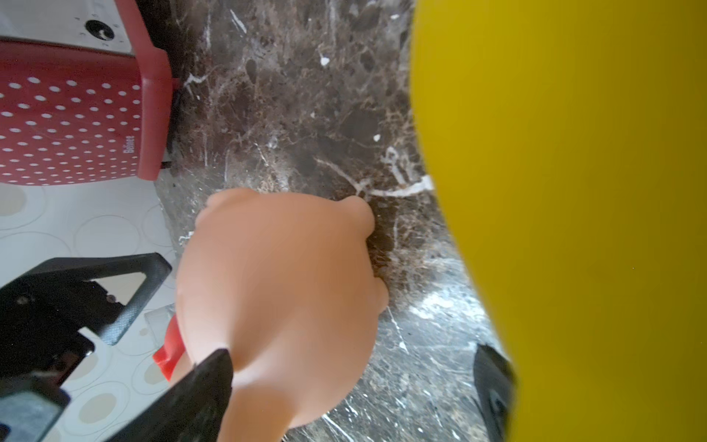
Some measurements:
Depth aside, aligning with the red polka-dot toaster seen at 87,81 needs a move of 26.1 cm to the left and 9.3 cm up.
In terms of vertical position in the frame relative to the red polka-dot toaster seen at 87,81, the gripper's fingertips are further down.
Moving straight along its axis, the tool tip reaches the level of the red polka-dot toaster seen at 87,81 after 20.6 cm.
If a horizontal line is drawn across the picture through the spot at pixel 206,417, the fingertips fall above it.
